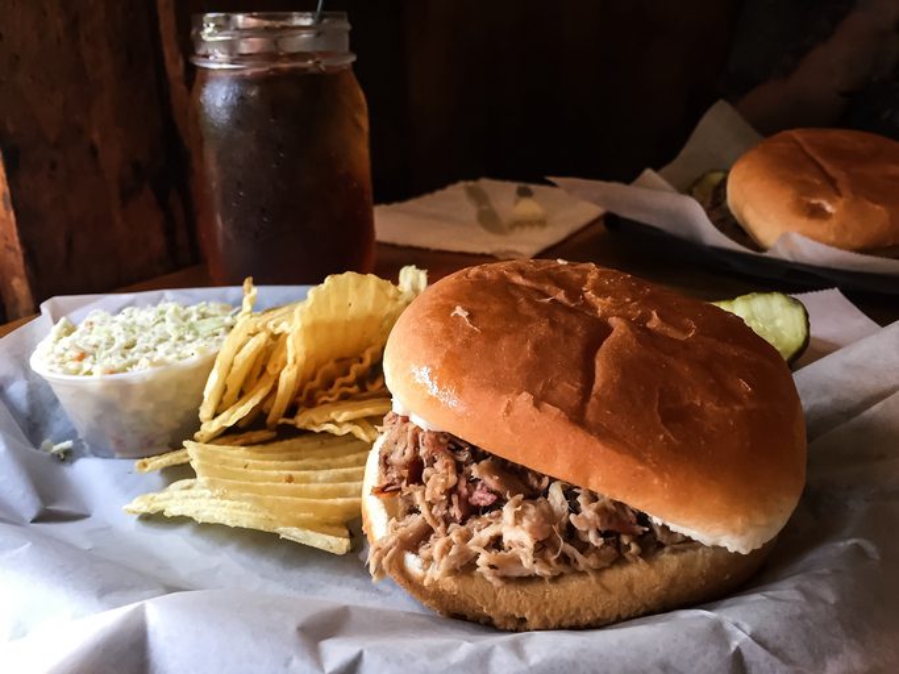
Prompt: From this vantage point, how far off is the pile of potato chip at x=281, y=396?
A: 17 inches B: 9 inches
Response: A

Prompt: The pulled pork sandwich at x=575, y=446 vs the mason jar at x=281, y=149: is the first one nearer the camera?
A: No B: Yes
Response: B

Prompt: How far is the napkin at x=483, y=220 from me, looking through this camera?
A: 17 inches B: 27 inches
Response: B

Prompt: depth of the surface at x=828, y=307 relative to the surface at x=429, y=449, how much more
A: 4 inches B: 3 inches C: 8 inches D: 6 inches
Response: D

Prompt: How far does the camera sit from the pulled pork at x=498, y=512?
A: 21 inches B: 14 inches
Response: B

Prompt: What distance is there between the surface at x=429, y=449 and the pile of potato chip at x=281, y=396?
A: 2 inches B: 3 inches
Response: B

